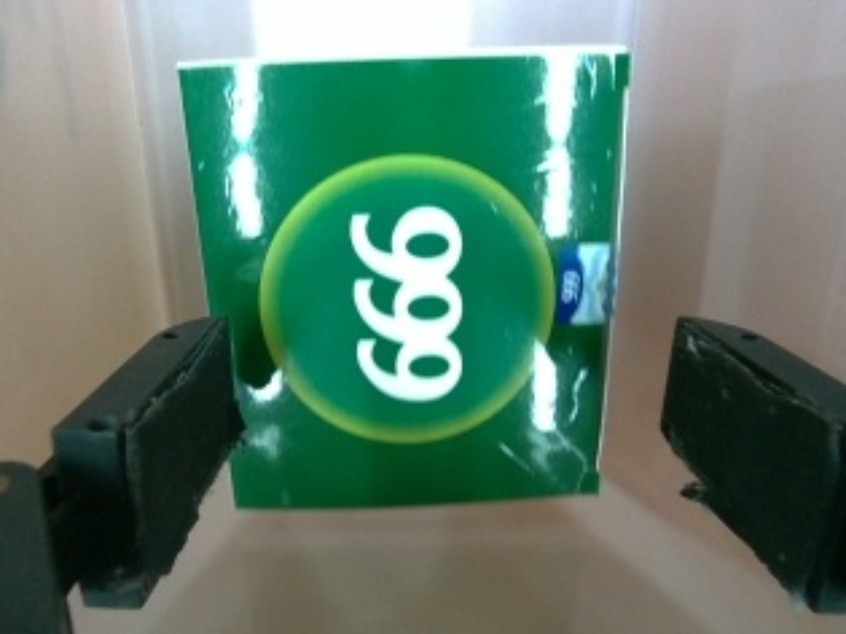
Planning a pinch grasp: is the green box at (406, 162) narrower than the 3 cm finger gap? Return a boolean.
False
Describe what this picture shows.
A shiny green box with white digits printed sideways inside a round outline sits in a pale container between two black gripper fingers.
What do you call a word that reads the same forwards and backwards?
A palindrome
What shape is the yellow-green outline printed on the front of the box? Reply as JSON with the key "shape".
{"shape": "circle"}
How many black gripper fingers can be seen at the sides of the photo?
There are two black gripper fingers.
